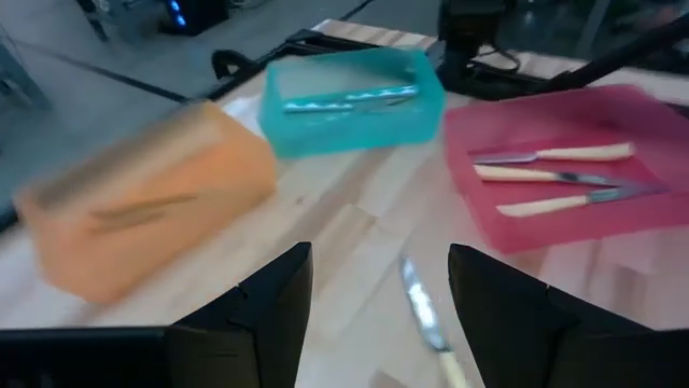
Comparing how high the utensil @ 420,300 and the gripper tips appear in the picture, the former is lower.
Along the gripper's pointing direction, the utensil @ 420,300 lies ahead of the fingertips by 181 mm.
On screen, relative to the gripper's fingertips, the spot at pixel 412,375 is lower.
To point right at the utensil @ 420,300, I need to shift 58 mm right and 149 mm down.
